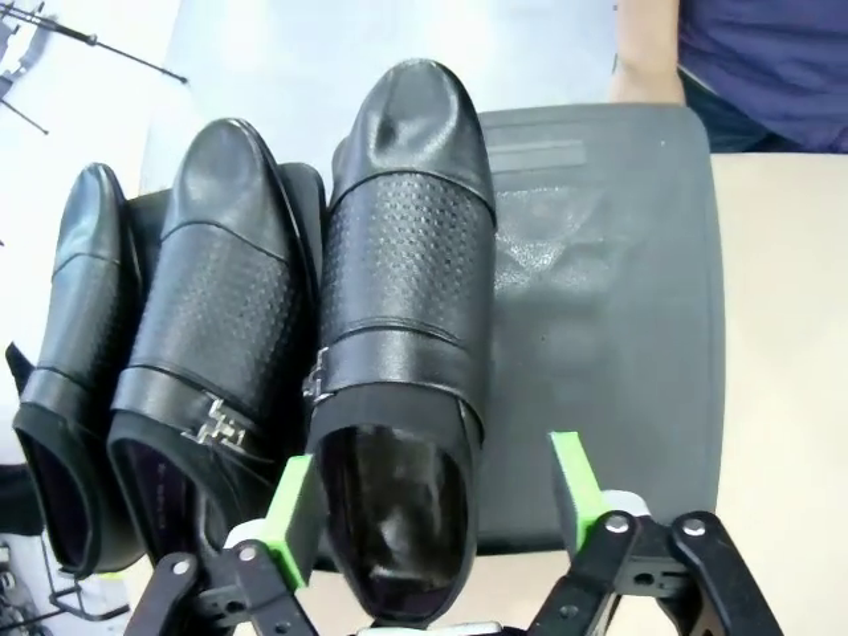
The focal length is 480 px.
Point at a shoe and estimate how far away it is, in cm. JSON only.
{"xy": [399, 380], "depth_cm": 17.3}
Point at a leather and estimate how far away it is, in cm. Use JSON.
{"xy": [228, 323], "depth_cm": 21.7}
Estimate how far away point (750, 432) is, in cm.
30.0
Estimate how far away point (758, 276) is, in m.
0.312
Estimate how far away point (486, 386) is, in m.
0.196
